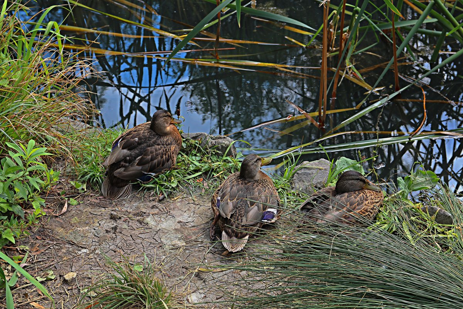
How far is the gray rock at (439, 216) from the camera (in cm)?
366.8
